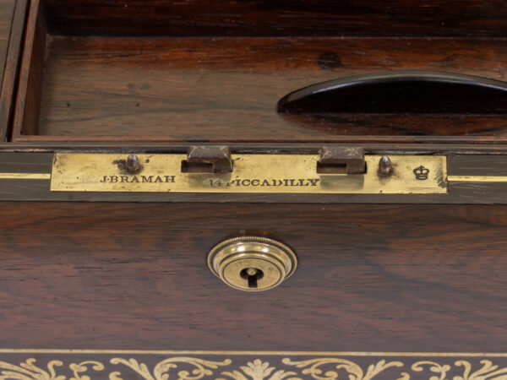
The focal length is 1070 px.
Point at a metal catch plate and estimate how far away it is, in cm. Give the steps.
Pixel: (243, 174)
Endpoints: (54, 174), (446, 177)
Span in pixels = sqrt((446 - 54)^2 + (177 - 174)^2) = 392 px
Physical span ≈ 8.5 cm
Distance from the camera = focal length * physical span / span in pixels = 1070 * 8.5 / 392 = 23.2 cm
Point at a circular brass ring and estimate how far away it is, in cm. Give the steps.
Pixel: (252, 263)
Endpoints: (208, 261), (297, 264)
Span in pixels = sqrt((297 - 208)^2 + (264 - 261)^2) = 89 px
Physical span ≈ 2.0 cm
Distance from the camera = focal length * physical span / span in pixels = 1070 * 2.0 / 89 = 24.0 cm
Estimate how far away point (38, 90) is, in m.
0.270
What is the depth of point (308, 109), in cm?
27.0
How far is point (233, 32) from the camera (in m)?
0.286
